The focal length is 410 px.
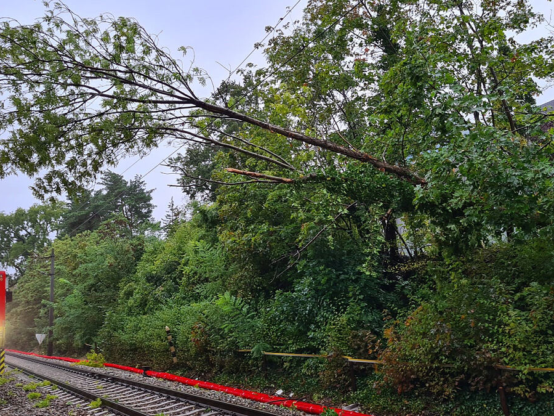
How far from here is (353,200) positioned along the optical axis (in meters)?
9.76

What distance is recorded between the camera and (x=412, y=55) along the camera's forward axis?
23.0 feet

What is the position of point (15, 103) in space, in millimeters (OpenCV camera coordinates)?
(-4258, -1706, 6719)

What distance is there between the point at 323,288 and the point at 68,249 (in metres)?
30.5

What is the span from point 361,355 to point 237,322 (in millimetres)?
4378

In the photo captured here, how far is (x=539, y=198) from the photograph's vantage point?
598cm

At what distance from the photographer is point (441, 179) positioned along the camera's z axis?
20.6 feet

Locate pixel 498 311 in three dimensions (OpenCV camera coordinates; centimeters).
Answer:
(366, 171, 668)

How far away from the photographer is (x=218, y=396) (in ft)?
30.7

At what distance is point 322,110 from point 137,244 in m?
15.4

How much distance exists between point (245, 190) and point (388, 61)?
18.0ft

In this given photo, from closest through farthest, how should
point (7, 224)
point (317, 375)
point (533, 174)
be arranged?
1. point (533, 174)
2. point (317, 375)
3. point (7, 224)

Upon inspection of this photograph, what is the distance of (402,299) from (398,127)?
4.54 m

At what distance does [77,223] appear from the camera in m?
41.2

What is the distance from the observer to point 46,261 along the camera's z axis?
40.3m

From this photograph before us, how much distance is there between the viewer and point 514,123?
9.39 meters

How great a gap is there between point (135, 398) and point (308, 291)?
187 inches

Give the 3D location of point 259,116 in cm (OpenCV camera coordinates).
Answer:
(-60, -312, 1399)

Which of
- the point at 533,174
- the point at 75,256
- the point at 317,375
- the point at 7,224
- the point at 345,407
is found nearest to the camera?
the point at 533,174

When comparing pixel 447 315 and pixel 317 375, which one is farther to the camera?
pixel 317 375

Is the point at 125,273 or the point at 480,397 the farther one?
the point at 125,273

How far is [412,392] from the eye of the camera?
761cm

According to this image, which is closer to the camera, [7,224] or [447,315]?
[447,315]
